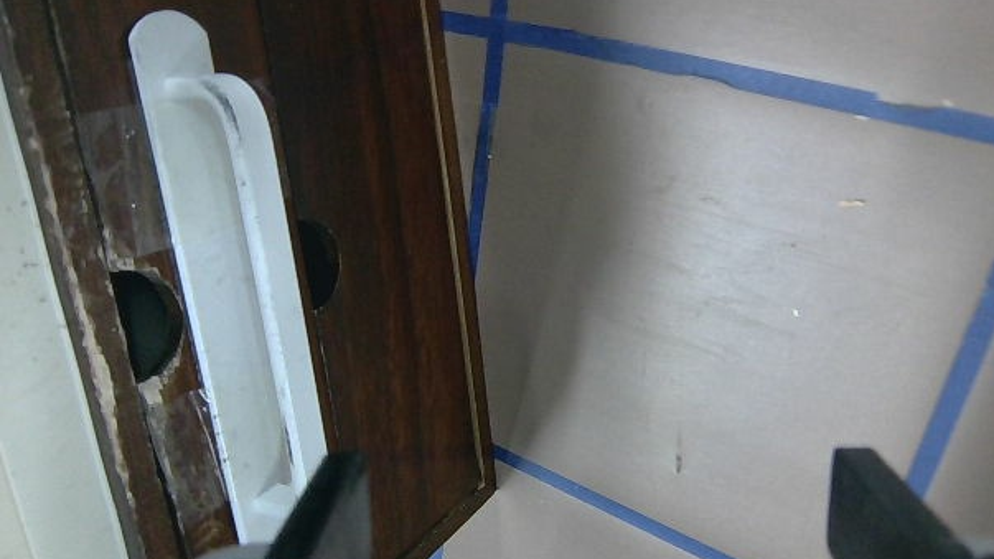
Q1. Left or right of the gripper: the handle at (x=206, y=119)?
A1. left

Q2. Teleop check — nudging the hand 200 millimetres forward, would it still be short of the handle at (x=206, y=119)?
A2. nope

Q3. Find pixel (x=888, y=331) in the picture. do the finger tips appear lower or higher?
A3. lower

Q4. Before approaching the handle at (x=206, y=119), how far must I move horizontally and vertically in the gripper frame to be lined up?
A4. 123 millimetres to the left; 70 millimetres up

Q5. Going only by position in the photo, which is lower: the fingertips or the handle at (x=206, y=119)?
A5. the fingertips

